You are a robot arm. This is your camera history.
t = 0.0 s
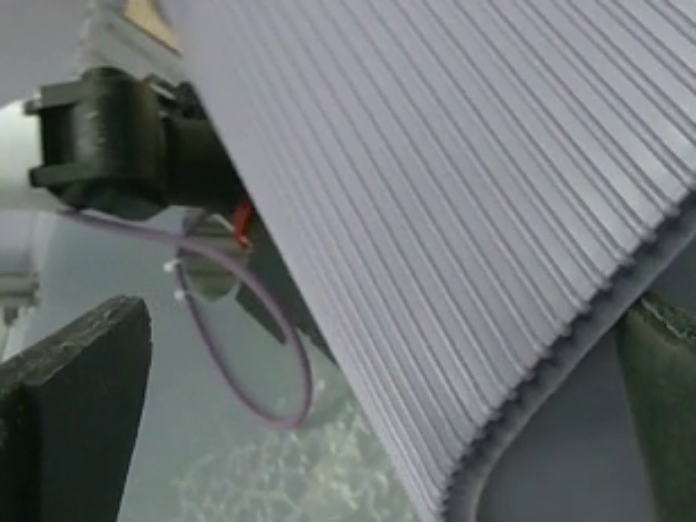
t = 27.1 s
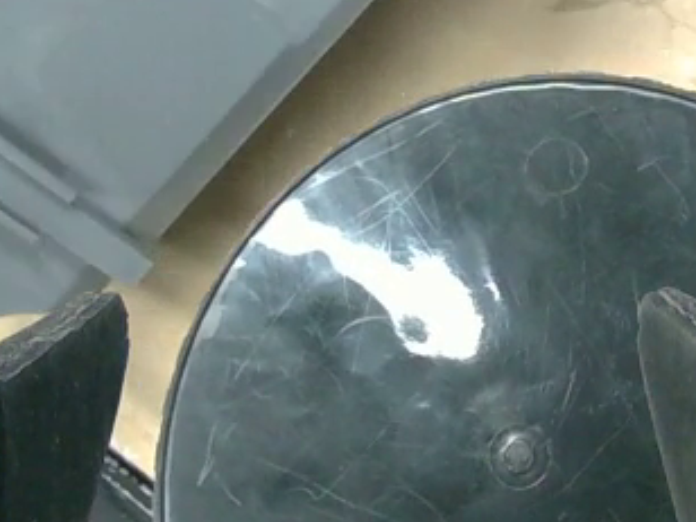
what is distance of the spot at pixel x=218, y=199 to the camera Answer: 58.1 centimeters
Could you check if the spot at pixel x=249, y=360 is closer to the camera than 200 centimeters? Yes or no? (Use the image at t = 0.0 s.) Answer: yes
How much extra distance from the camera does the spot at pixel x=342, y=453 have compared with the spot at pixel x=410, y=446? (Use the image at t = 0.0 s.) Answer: 40.3 centimeters
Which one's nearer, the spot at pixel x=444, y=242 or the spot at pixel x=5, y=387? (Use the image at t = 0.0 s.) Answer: the spot at pixel x=5, y=387
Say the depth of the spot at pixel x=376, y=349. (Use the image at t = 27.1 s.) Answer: 21.0 centimeters
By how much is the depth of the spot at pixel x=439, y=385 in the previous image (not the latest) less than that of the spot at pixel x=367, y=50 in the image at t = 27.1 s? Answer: 40.9 centimeters
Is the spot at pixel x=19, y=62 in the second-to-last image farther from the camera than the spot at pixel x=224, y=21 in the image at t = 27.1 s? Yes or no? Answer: yes
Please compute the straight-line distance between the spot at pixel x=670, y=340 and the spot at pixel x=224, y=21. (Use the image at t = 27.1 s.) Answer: 30.2 centimeters
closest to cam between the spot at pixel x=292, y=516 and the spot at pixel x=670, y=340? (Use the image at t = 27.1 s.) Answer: the spot at pixel x=670, y=340
